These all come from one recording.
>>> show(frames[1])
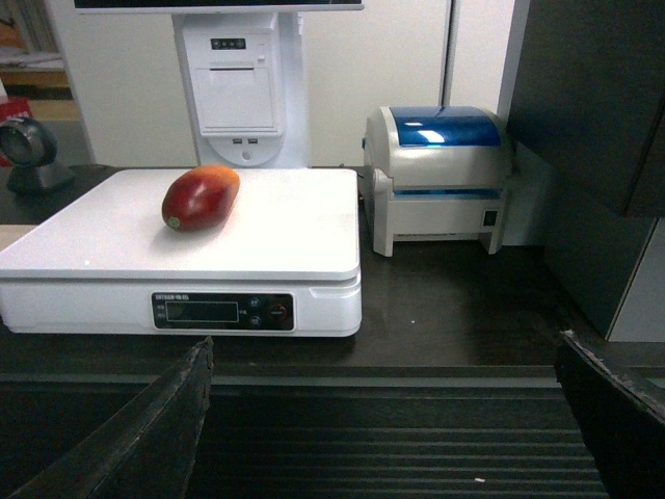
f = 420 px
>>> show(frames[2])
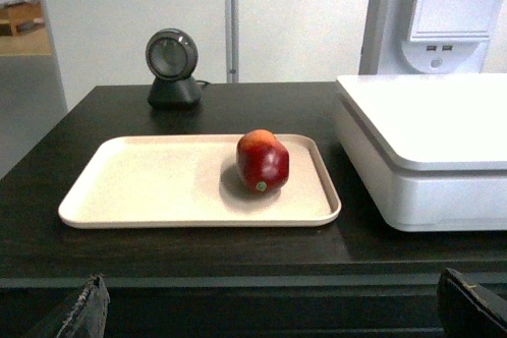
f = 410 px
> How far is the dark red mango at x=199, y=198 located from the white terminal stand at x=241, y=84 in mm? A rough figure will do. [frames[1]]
265 mm
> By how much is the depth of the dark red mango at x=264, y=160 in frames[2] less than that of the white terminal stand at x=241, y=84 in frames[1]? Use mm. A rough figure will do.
151 mm
